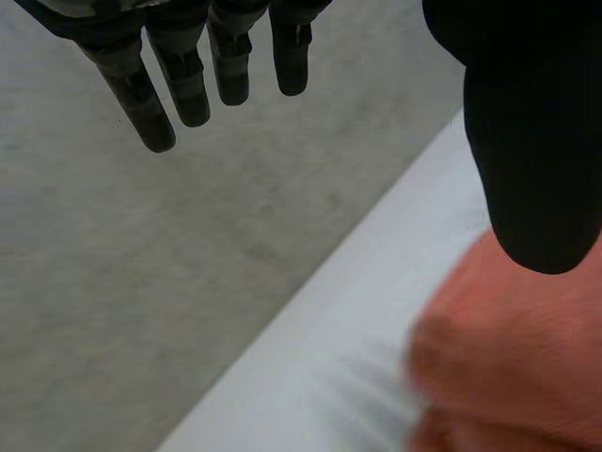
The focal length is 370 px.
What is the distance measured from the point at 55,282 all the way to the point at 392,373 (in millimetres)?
518

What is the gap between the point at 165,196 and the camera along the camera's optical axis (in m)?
0.62

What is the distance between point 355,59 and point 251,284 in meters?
0.52

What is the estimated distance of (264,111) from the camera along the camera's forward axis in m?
0.70

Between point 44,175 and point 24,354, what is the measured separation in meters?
0.27

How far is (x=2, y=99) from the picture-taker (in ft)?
1.82

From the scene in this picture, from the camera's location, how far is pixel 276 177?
0.70 meters

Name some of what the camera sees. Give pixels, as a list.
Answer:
- orange towel (508, 358)

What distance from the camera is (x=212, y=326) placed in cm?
63.5

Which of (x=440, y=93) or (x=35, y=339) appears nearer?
(x=35, y=339)

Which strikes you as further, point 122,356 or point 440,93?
point 440,93

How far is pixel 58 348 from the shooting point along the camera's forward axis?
1.817 feet

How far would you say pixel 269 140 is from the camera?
69.9 centimetres

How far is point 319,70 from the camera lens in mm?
749

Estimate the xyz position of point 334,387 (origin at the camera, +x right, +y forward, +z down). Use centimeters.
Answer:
(3.2, 36.1, 15.5)

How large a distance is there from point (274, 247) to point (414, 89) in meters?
0.48

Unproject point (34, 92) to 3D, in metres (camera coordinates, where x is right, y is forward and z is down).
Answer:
(-0.416, 0.569, -0.212)

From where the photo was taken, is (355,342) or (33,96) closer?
(355,342)
